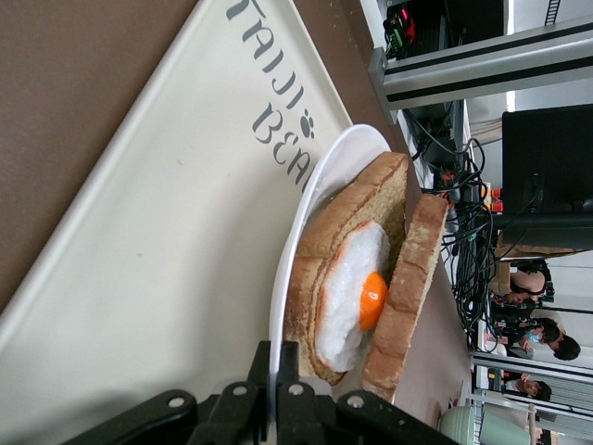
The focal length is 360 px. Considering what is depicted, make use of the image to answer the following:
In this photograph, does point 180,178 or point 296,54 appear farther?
point 296,54

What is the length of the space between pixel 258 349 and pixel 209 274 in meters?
0.041

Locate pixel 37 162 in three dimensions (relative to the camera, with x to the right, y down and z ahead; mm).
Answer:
(-80, -20, 109)

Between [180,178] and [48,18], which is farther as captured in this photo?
[180,178]

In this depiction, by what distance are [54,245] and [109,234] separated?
0.019 metres

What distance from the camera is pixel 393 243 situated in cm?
23.9

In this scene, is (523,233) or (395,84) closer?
(395,84)

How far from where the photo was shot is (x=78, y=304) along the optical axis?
11.5 centimetres

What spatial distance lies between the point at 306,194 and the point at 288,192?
7.4cm

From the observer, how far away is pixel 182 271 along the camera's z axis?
0.503 feet

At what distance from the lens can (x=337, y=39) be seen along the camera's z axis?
1.004ft

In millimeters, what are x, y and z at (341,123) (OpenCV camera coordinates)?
(34, -83, 288)

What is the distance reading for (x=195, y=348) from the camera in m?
0.158

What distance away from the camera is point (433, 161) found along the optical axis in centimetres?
60.7

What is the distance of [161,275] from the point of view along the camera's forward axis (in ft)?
0.472

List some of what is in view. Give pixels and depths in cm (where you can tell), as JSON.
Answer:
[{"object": "cream bear-print tray", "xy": [167, 232], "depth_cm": 14.6}, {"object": "white plate", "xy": [315, 185]}, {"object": "fried egg", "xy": [357, 297], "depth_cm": 19.5}]

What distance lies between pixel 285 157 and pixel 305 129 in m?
0.035

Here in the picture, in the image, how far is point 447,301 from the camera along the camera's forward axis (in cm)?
81.6
